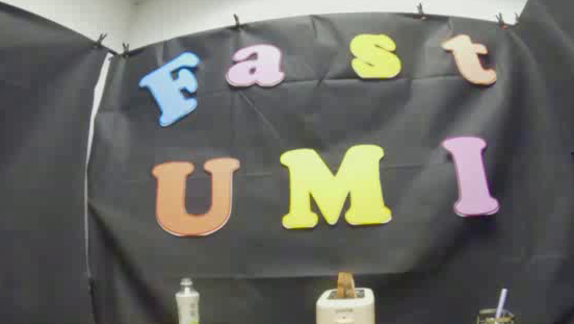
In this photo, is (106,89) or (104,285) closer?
(104,285)

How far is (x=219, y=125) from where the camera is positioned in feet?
3.74

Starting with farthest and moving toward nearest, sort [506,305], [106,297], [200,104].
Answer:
[200,104], [106,297], [506,305]

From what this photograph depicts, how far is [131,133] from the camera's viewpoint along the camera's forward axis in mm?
1184

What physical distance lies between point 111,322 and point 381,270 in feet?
3.02

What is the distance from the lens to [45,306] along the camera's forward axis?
75.7 cm

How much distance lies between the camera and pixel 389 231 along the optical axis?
3.033ft

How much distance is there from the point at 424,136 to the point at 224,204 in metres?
0.69

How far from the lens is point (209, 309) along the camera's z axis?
898 millimetres

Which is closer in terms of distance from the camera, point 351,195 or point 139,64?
point 351,195

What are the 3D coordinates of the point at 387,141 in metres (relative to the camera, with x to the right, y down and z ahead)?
(0.315, -0.088, 1.037)

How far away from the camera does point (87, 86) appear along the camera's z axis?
1.20 metres

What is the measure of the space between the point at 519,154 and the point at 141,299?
1406 mm

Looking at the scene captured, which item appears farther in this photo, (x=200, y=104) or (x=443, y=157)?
(x=200, y=104)

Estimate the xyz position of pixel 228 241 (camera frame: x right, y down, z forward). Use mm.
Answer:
(-178, 270, 976)

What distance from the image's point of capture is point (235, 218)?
1.00 meters

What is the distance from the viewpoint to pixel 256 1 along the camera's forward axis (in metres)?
1.38

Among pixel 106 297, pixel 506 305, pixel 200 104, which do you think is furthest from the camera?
pixel 200 104

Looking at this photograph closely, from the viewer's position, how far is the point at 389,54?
1157 millimetres

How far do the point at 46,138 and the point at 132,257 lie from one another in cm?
59.5

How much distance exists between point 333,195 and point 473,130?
558 millimetres

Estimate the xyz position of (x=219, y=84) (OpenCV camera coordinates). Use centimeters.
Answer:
(-23.9, -33.9, 120.6)

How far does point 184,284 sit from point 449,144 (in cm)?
92.4
